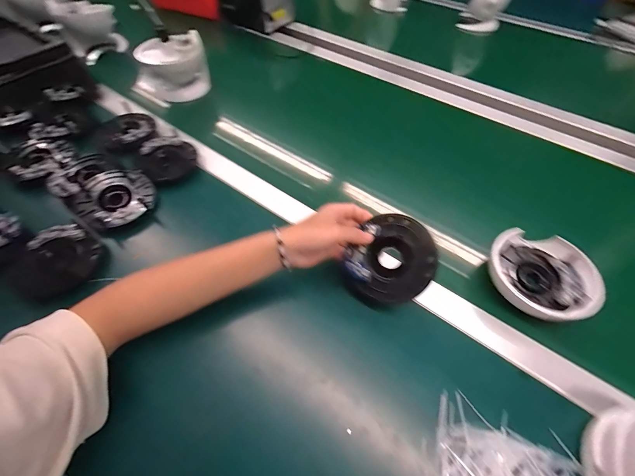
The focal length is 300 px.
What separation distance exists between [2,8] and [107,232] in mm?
904

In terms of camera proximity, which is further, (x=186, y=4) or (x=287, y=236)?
(x=186, y=4)

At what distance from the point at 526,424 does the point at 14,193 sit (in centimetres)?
75.7

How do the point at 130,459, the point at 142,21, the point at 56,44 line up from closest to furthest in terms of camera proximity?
the point at 130,459 < the point at 56,44 < the point at 142,21

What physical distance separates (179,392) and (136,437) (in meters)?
0.054

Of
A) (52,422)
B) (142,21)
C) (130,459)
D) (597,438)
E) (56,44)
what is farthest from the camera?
(142,21)

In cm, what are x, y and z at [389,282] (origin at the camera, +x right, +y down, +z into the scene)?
(8.3, 5.1, 33.9)

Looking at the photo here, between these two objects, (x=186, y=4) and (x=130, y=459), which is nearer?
(x=130, y=459)

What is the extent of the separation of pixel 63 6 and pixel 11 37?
14.5 centimetres

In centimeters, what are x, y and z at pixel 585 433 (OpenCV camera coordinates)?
(25.8, 18.9, 28.6)

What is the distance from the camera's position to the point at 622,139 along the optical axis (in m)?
0.631

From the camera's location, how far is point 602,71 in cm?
87.7

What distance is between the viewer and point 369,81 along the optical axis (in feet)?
2.805

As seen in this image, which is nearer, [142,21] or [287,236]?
[287,236]

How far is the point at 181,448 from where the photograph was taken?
32.8cm

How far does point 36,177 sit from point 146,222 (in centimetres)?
20.6

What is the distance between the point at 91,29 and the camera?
0.696 m

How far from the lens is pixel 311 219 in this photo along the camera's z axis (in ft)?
1.112

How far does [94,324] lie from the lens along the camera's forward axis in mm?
290

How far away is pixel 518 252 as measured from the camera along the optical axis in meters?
0.404

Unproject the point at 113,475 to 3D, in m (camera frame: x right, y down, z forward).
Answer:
(-0.201, 0.234, 0.293)

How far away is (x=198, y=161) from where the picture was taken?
500 millimetres

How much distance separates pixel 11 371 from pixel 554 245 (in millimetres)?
562
